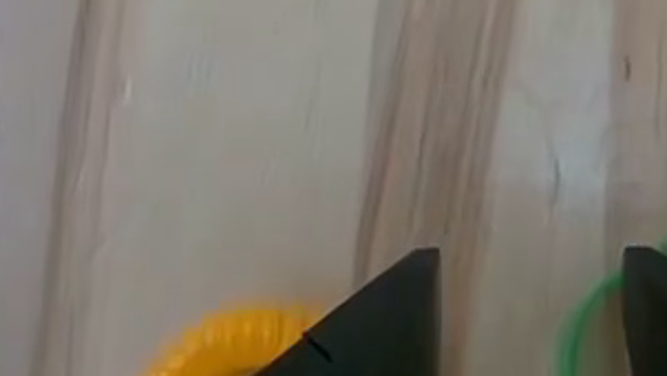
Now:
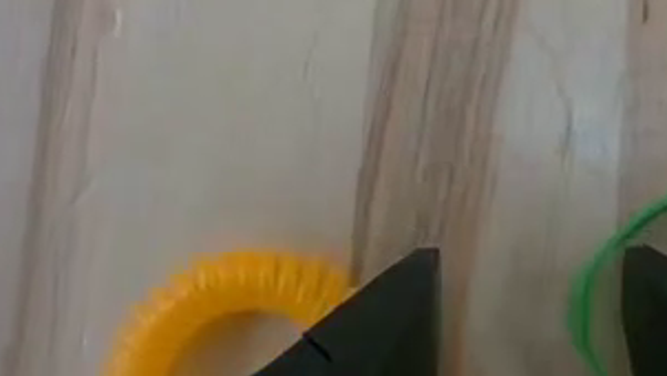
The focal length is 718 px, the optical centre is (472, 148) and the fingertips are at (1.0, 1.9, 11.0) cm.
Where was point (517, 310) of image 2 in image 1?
[511, 356]
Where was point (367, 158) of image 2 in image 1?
[366, 206]
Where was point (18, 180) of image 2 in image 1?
[35, 241]
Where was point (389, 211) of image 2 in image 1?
[388, 259]
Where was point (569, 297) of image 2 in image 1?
[559, 343]
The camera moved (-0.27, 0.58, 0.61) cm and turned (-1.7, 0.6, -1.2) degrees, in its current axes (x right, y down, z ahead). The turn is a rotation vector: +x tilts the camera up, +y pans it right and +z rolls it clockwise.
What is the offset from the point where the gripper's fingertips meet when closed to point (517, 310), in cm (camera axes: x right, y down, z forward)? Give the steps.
Match in image 1: (511, 356)
Lens distortion: small
Without the rotation = (511, 356) rotated by (1.7, -0.6, 1.2) degrees = (499, 334)
Parallax in y = 334 − 310 = 24 px
Pixels from centre = 334 − 148 = 186 px
Depth = (focal length × move down − pixels from centre × move ahead) ÷ parallax = (718 × 0.58 − 186 × 0.61) ÷ 24 = (416.44 − 113.46) ÷ 24 = 302.98 ÷ 24 = 12.6 cm
Right of the camera = (x − centre x) × depth ÷ focal length = (517 − 472) × 12.6 ÷ 718 = 0.8 cm
Down from the camera = (y − centre y) × depth ÷ focal length = (310 − 148) × 12.6 ÷ 718 = 2.8 cm
Offset = (right, down, depth) − fingertips = (0.8, 2.8, 12.6) − (1.0, 1.9, 11.0) = (-0.2, 0.9, 1.6) cm
Between the fingers? maybe
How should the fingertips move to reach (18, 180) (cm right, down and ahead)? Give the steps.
Match in image 1: (35, 241)
Lens distortion: small
Without the rotation = (35, 241) rotated by (1.7, -0.6, 1.2) degrees = (24, 211)
Parallax in y = 211 − 180 = 31 px
Pixels from centre = 211 − 148 = 63 px
Depth = (focal length × move down − pixels from centre × move ahead) ÷ parallax = (718 × 0.58 − 63 × 0.61) ÷ 31 = (416.44 − 38.43) ÷ 31 = 378.01 ÷ 31 = 12.2 cm
Right of the camera = (x − centre x) × depth ÷ focal length = (18 − 472) × 12.2 ÷ 718 = -7.7 cm
Down from the camera = (y − centre y) × depth ÷ focal length = (180 − 148) × 12.2 ÷ 718 = 0.5 cm
Offset = (right, down, depth) − fingertips = (-7.7, 0.5, 12.2) − (1.0, 1.9, 11.0) = (-8.7, -1.4, 1.2) cm
Between the fingers? no
